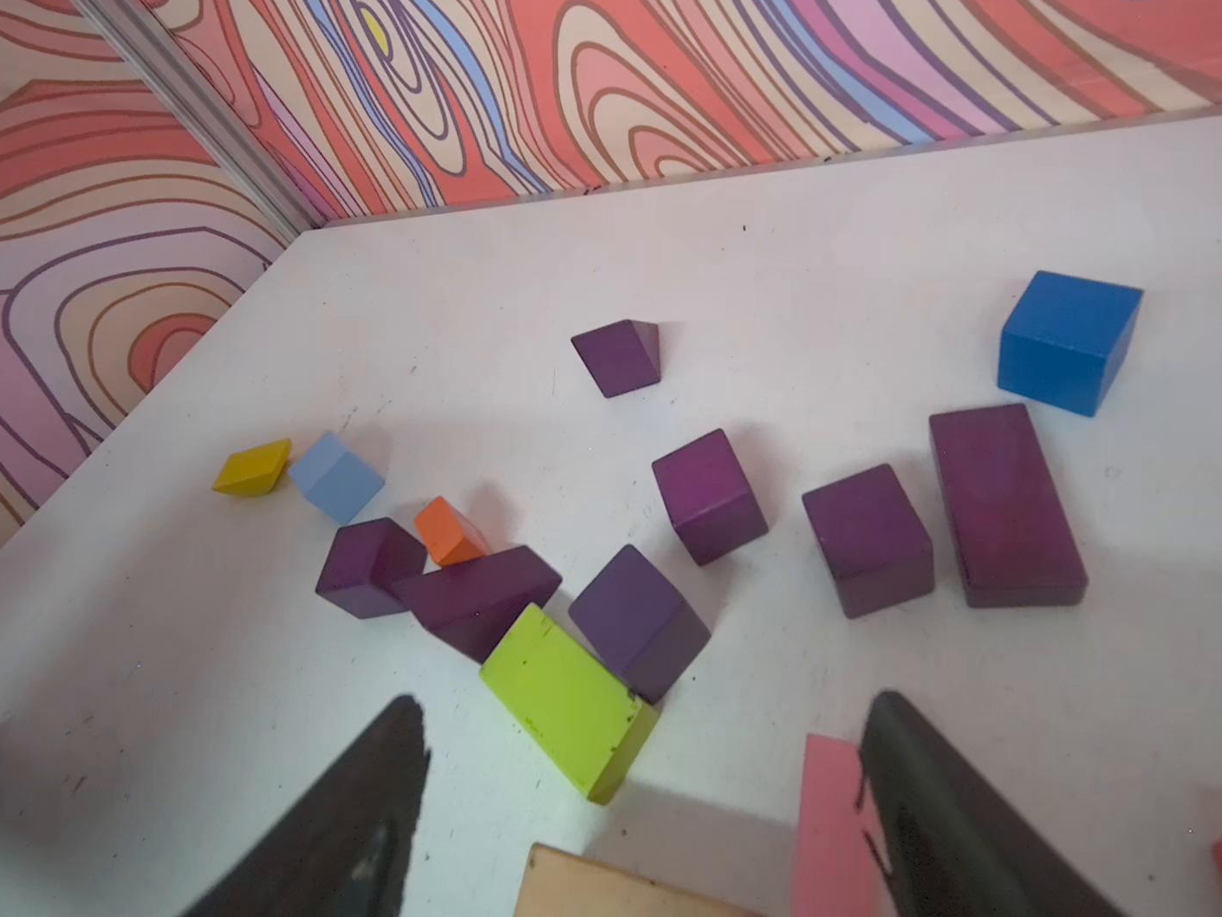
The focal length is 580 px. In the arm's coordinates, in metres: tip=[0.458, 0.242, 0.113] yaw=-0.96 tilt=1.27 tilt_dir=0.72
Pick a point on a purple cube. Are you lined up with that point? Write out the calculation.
Purple cube: pixel (637, 614)
Going straight down, the gripper lands at: (773, 852)
Error right in the image: about -0.029 m
Error up in the image: about 0.054 m
Image right, in the arm's axes = (cos(yaw), sin(yaw)) = (cos(-0.96), sin(-0.96)) = (0.574, -0.819)
Image up, in the arm's axes = (-sin(yaw), cos(yaw)) = (0.819, 0.574)
Move = error right * image right + error up * image up = -0.029 * (0.574, -0.819) + 0.054 * (0.819, 0.574) = (0.028, 0.055) m
Target = tip + move = (0.458, 0.242) + (0.028, 0.055) = (0.486, 0.297) m
Length of the move = sqrt(0.028^2 + 0.055^2) = 0.062 m
Lined up (within 0.02 m)? 0.062 >= 0.02, so no
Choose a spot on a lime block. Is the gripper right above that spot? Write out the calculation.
Lime block: pixel (563, 701)
Going straight down, the gripper lands at: (773, 852)
Error right in the image: about -0.062 m
Error up in the image: about 0.039 m
Image right, in the arm's axes = (cos(yaw), sin(yaw)) = (cos(-0.96), sin(-0.96)) = (0.574, -0.819)
Image up, in the arm's axes = (-sin(yaw), cos(yaw)) = (0.819, 0.574)
Move = error right * image right + error up * image up = -0.062 * (0.574, -0.819) + 0.039 * (0.819, 0.574) = (-0.004, 0.073) m
Target = tip + move = (0.458, 0.242) + (-0.004, 0.073) = (0.454, 0.315) m
Length of the move = sqrt((-0.004)^2 + 0.073^2) = 0.073 m
Lined up (within 0.02 m)? 0.073 >= 0.02, so no
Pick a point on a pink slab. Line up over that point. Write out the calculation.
Pink slab: pixel (825, 822)
Going straight down, the gripper lands at: (773, 852)
Error right in the image: about 0.019 m
Error up in the image: about 0.000 m
Image right, in the arm's axes = (cos(yaw), sin(yaw)) = (cos(-0.96), sin(-0.96)) = (0.574, -0.819)
Image up, in the arm's axes = (-sin(yaw), cos(yaw)) = (0.819, 0.574)
Move = error right * image right + error up * image up = 0.019 * (0.574, -0.819) + 0.000 * (0.819, 0.574) = (0.011, -0.016) m
Target = tip + move = (0.458, 0.242) + (0.011, -0.016) = (0.469, 0.226) m
Length of the move = sqrt(0.011^2 + (-0.016)^2) = 0.019 m
Already lined up (within 0.02 m)? 0.019 < 0.02, so yes
